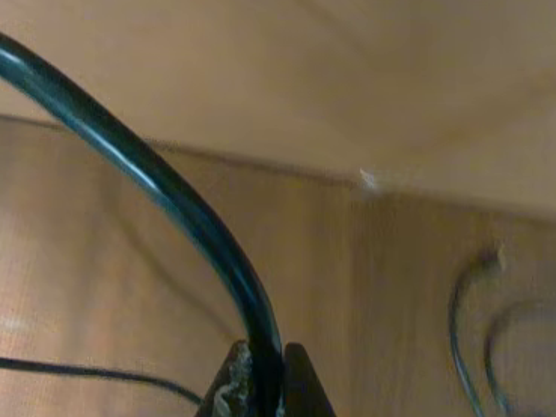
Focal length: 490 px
Q1. Along the optical axis, what's the offset from the surface at (250, 2) to the surface at (329, 76) in cm? Just the number.
A1. 6.2

Q2. Along the optical axis, what's the offset from the surface at (95, 250) to the surface at (497, 294) in cm? Just the number.
A2. 15.2

Q3. Along the optical axis, what's the offset from the surface at (222, 21) to the surface at (207, 101) in cm? Just the number.
A3. 8.2

Q4. the depth at the surface at (53, 50) in cm? Just the number.
A4. 27.4

Q5. Distance of the surface at (250, 2) relative to the surface at (95, 250) in cm? Just the number.
A5. 22.6

Q6. How far is the surface at (497, 294) to the surface at (207, 101) in cm? Just the number.
A6. 37.8

